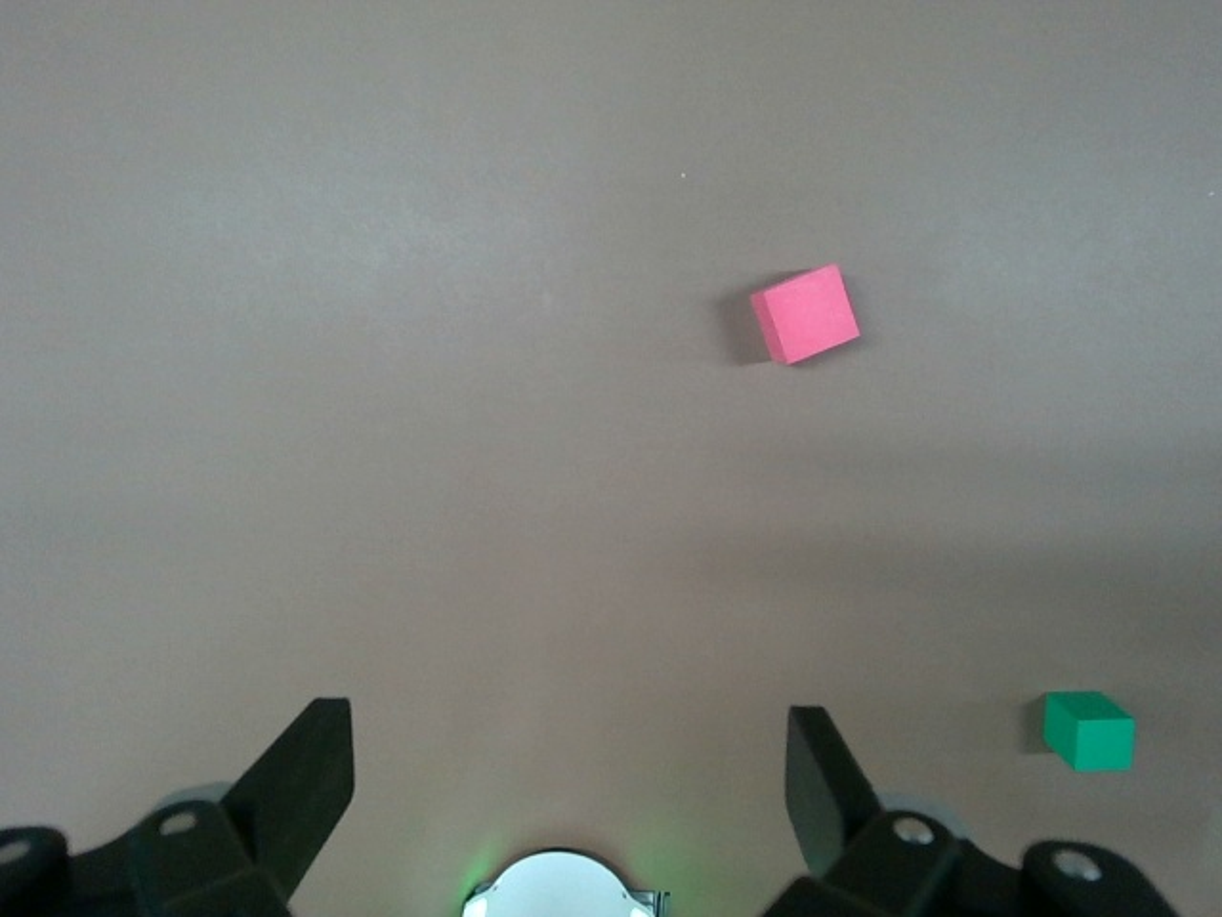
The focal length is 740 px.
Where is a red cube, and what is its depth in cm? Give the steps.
Position in the image: (804, 314)
Edge pixels: (792, 278), (819, 353)
Size in pixels = √((819 - 792)² + (353 - 278)²) = 80 px
True size ≈ 6.1 cm
Distance = focal length × true size / size in pixels = 740 × 6.1 / 80 = 56.4 cm
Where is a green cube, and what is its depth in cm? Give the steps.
Position in the image: (1089, 728)
Edge pixels: (1087, 692), (1087, 772)
Size in pixels = 772 - 692 = 80 px
True size ≈ 7.0 cm
Distance = focal length × true size / size in pixels = 740 × 7.0 / 80 = 64.8 cm
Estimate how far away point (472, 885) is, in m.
0.731
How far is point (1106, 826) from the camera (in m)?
0.712
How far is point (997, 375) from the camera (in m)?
0.630
